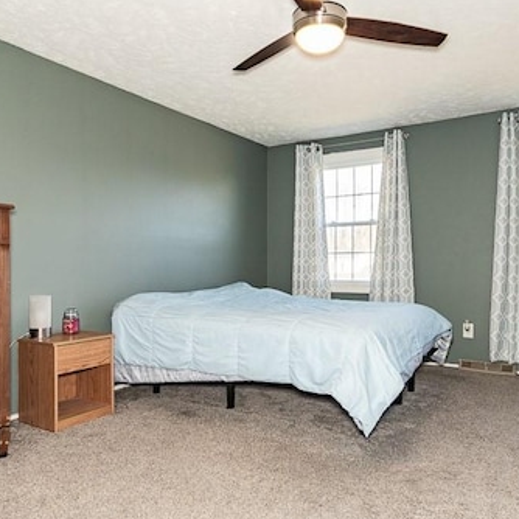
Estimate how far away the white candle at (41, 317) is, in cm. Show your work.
Endpoints: (39, 294), (39, 339)
True size ≈ 28.4 cm
Apparent size = 339 − 294 = 45 px
Focal length ≈ 480 px
Depth = focal length × true size ÷ apparent size = 480 × 28.4 ÷ 45 = 302.9 cm
